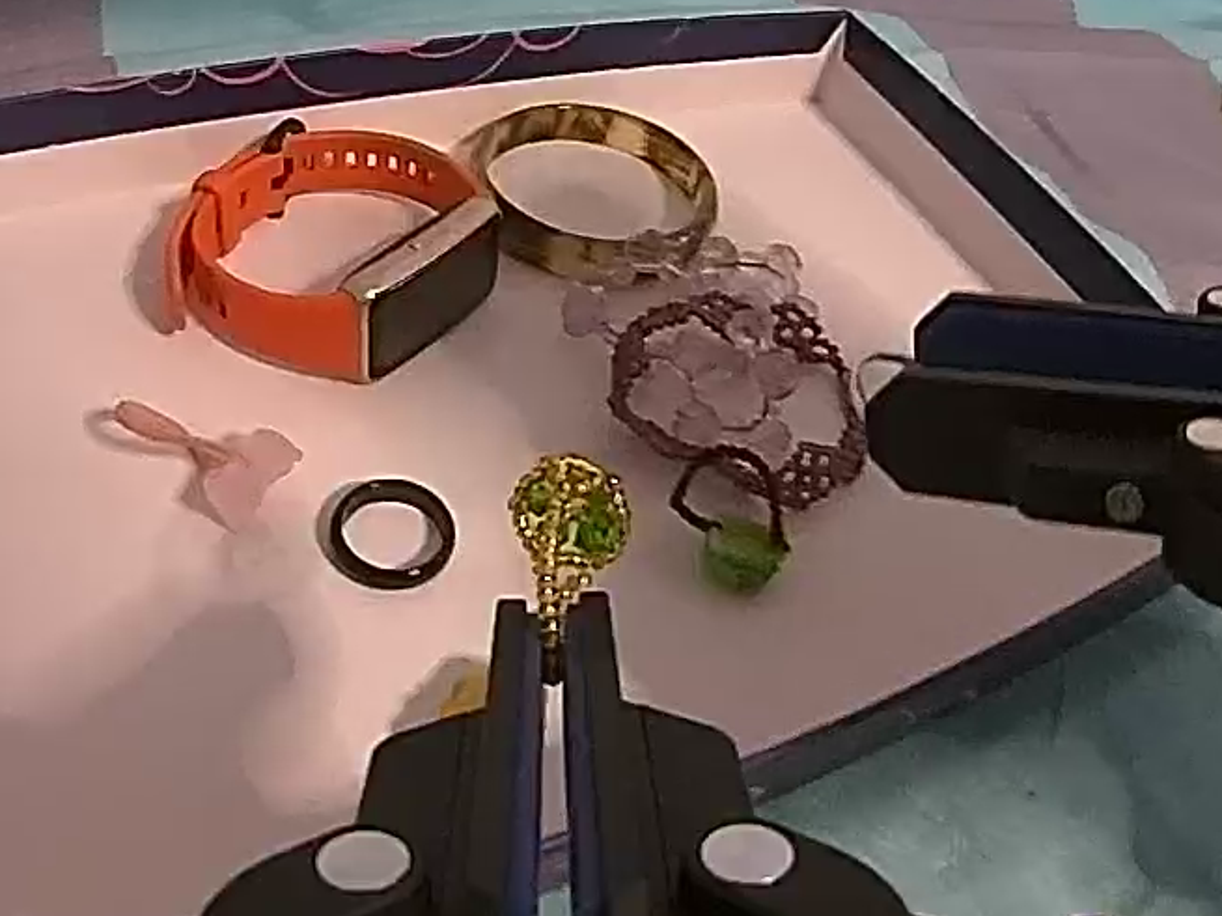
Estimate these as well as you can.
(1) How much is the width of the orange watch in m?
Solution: 0.068 metres
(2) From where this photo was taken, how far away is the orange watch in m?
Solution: 0.222 metres
